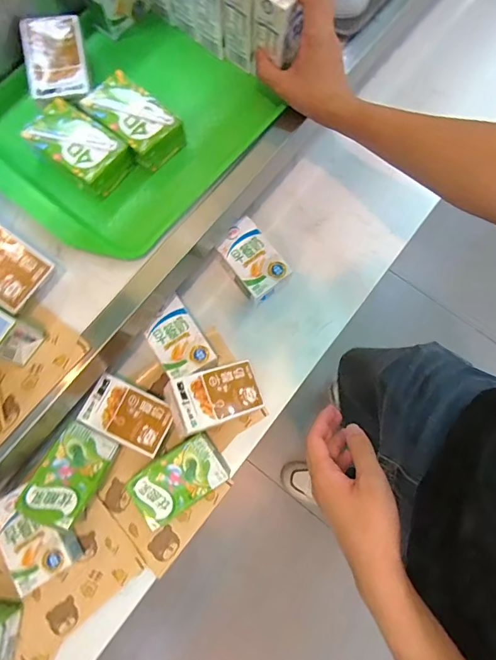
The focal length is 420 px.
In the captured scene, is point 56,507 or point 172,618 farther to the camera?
point 172,618

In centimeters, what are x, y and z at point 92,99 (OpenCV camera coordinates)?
(-17.9, -26.5, 48.2)

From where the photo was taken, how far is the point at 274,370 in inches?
22.37

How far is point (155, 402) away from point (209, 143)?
1.082 ft

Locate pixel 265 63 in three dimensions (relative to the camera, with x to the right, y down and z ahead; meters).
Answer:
(0.021, -0.316, 0.497)

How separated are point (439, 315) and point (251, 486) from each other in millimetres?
883

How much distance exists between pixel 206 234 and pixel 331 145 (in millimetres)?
246

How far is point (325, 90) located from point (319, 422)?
364 mm

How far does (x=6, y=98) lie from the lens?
20.22 inches

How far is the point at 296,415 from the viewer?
1.40m

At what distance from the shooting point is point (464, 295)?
1.44 metres

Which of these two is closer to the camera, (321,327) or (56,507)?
(56,507)

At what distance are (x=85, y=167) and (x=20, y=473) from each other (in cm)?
38.1

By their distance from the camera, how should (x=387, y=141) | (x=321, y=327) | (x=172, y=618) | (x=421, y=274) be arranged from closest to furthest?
(x=387, y=141) → (x=321, y=327) → (x=172, y=618) → (x=421, y=274)

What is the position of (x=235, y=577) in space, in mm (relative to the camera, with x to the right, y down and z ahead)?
(-40, 772, 1306)

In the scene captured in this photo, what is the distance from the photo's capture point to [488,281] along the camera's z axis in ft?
4.55

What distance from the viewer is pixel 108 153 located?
18.46 inches

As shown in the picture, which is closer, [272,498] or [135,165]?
[135,165]

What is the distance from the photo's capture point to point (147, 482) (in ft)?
1.63

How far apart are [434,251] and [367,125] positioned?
3.526ft

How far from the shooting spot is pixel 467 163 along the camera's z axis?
1.308 ft

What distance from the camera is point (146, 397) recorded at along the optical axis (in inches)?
20.48

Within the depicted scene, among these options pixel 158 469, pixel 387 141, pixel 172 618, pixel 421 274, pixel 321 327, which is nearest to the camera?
pixel 387 141
